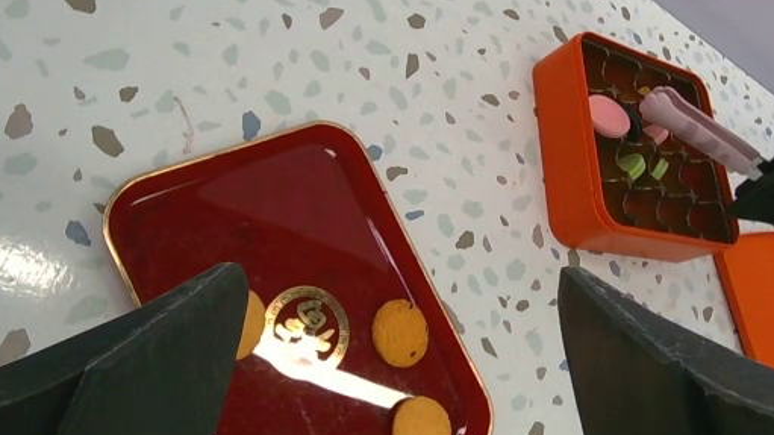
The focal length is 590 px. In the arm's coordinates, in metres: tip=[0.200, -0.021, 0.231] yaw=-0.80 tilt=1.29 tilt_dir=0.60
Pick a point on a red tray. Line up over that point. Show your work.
Red tray: at (291, 206)
Where the gripper would land: (212, 365)
Gap right in the picture: about 0.035 m
Gap up in the picture: about 0.101 m
Picture right, in the arm's axes = (cos(yaw), sin(yaw)) = (cos(-0.80), sin(-0.80)) = (0.697, -0.717)
Picture up, in the arm's axes = (-sin(yaw), cos(yaw)) = (0.717, 0.697)
Move = gap right * picture right + gap up * picture up = 0.035 * (0.697, -0.717) + 0.101 * (0.717, 0.697) = (0.097, 0.045) m
Target = tip + move = (0.200, -0.021) + (0.097, 0.045) = (0.297, 0.024) m
Distance to move = sqrt(0.097^2 + 0.045^2) = 0.107 m
Lined up before the move (within 0.02 m)? 0.107 >= 0.02, so no
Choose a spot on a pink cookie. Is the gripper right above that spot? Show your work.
Pink cookie: at (611, 120)
Where the gripper would land: (212, 365)
Gap right in the picture: about 0.287 m
Gap up in the picture: about 0.209 m
Picture right, in the arm's axes = (cos(yaw), sin(yaw)) = (cos(-0.80), sin(-0.80)) = (0.697, -0.717)
Picture up, in the arm's axes = (-sin(yaw), cos(yaw)) = (0.717, 0.697)
Move = gap right * picture right + gap up * picture up = 0.287 * (0.697, -0.717) + 0.209 * (0.717, 0.697) = (0.350, -0.060) m
Target = tip + move = (0.200, -0.021) + (0.350, -0.060) = (0.550, -0.081) m
Distance to move = sqrt(0.350^2 + (-0.060)^2) = 0.355 m
Lined up (within 0.02 m)? 0.355 >= 0.02, so no
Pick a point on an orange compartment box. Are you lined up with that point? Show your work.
Orange compartment box: at (668, 219)
Where the gripper would land: (212, 365)
Gap right in the picture: about 0.369 m
Gap up in the picture: about 0.142 m
Picture right, in the arm's axes = (cos(yaw), sin(yaw)) = (cos(-0.80), sin(-0.80)) = (0.697, -0.717)
Picture up, in the arm's axes = (-sin(yaw), cos(yaw)) = (0.717, 0.697)
Move = gap right * picture right + gap up * picture up = 0.369 * (0.697, -0.717) + 0.142 * (0.717, 0.697) = (0.359, -0.166) m
Target = tip + move = (0.200, -0.021) + (0.359, -0.166) = (0.559, -0.187) m
Distance to move = sqrt(0.359^2 + (-0.166)^2) = 0.396 m
Lined up (within 0.02 m)? 0.396 >= 0.02, so no
